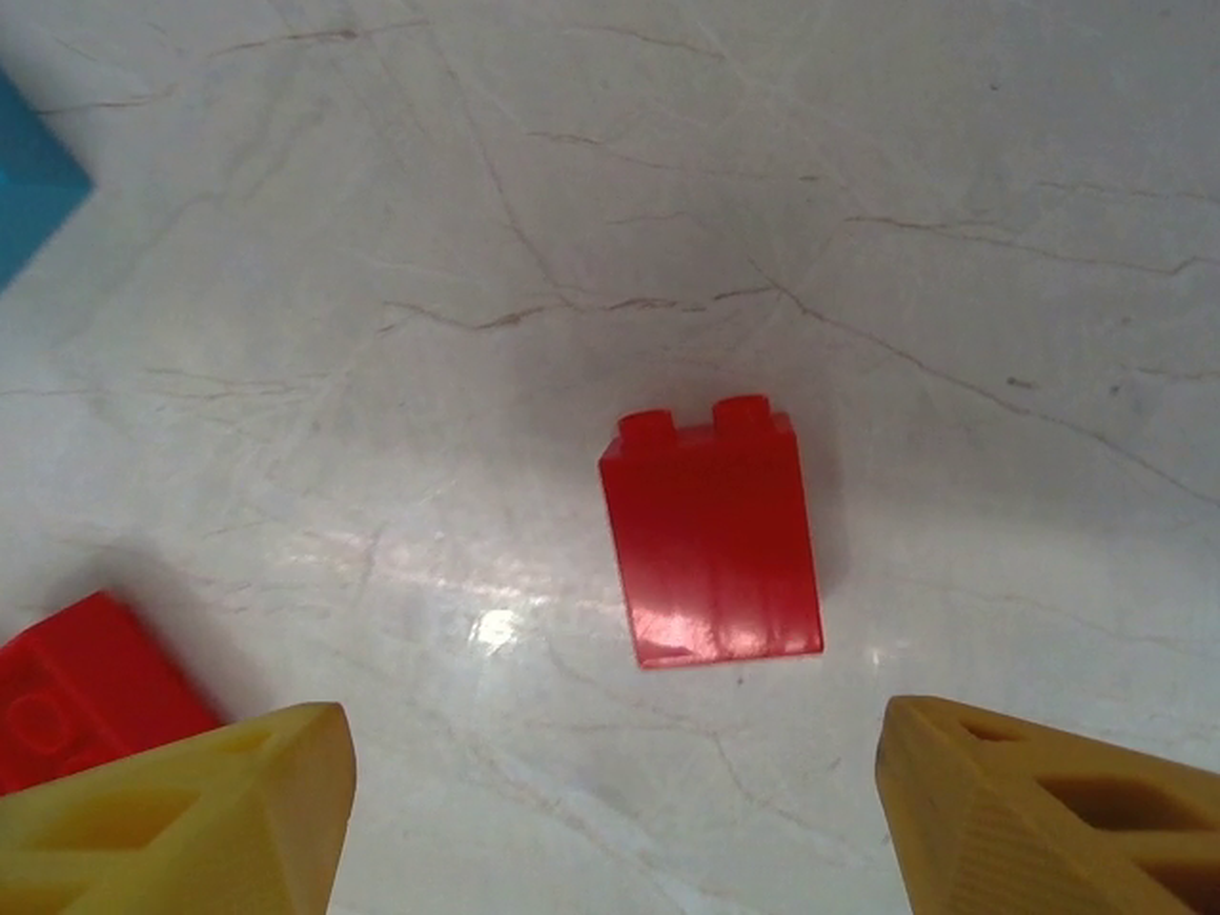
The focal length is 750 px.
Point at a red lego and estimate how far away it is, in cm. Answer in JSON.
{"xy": [706, 500], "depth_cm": 11.9}
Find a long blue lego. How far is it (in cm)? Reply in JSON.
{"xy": [44, 185], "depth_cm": 12.9}
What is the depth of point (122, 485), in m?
0.155
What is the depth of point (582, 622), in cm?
14.6
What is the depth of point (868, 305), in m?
0.122
